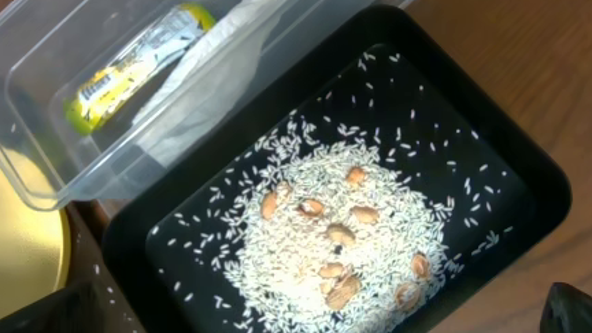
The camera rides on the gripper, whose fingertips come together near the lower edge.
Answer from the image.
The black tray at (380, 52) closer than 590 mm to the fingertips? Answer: yes
